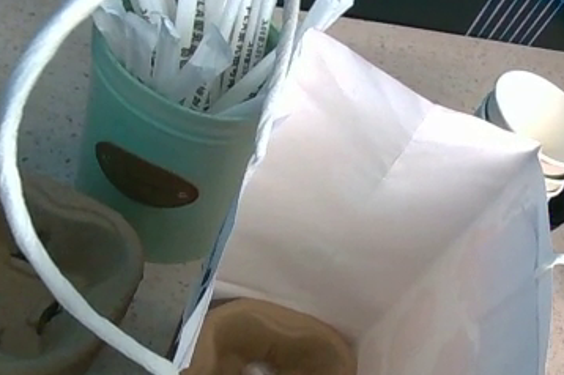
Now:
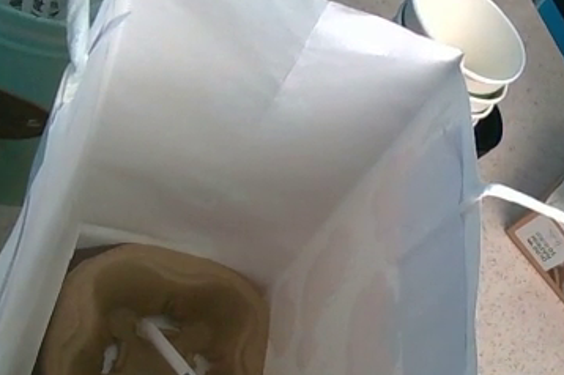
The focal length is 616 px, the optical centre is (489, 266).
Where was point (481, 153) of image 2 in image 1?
[553, 227]
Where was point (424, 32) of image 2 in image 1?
[506, 124]
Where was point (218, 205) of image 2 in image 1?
[323, 267]
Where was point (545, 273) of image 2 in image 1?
out of view
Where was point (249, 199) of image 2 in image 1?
[351, 262]
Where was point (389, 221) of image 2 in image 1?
[472, 284]
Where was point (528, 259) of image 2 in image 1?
out of view
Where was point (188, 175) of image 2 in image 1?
[303, 241]
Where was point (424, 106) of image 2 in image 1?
[506, 188]
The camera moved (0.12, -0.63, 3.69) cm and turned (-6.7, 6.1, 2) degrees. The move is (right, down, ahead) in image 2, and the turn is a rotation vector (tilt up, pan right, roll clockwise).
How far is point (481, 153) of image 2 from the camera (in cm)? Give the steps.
Match in image 1: (553, 227)
Lens distortion: small
Without the rotation = (553, 227) rotated by (6.7, -6.1, -2) degrees = (485, 153)
Shift in x = 485 - 481 = 4 px, too small to triangulate
Depth by eye ≈ 56.1 cm
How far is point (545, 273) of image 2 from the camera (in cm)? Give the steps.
Match in image 1: out of view, so can't triangulate
Depth by eye ≈ 60.5 cm
